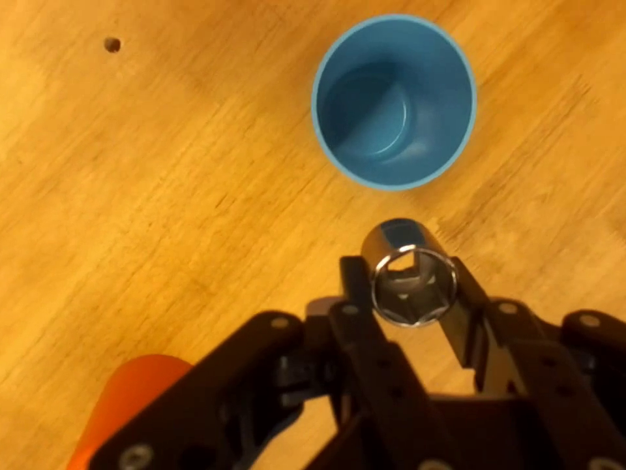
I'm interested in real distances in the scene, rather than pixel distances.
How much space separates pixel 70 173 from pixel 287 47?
0.507ft

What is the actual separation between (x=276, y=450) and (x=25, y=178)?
0.246 metres

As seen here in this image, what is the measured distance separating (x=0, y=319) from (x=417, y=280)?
285 millimetres

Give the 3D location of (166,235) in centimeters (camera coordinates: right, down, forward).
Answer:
(-9.4, 0.1, 30.9)

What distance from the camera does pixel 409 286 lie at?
0.168 m

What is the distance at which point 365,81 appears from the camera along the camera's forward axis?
0.949 ft

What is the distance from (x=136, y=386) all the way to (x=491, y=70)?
0.290m

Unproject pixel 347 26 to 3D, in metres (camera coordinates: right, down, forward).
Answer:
(0.021, -0.126, 0.288)

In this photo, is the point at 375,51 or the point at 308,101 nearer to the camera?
the point at 375,51

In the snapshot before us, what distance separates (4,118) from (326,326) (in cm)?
26.8

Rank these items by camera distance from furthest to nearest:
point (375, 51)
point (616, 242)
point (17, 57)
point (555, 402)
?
point (616, 242) → point (17, 57) → point (375, 51) → point (555, 402)

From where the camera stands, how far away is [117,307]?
0.317 m

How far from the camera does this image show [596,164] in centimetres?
30.9

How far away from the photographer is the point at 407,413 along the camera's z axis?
81 mm

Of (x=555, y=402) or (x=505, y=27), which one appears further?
(x=505, y=27)

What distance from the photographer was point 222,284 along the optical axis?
1.039 feet

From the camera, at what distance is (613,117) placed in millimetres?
304

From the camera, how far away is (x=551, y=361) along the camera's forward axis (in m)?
0.097

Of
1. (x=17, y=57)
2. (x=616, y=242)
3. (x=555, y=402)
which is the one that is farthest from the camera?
(x=616, y=242)

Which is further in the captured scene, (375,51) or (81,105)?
(81,105)

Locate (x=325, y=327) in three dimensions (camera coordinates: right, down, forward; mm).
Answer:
(3, 25, 127)

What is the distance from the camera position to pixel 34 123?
293 mm

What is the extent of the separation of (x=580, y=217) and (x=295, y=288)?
195mm
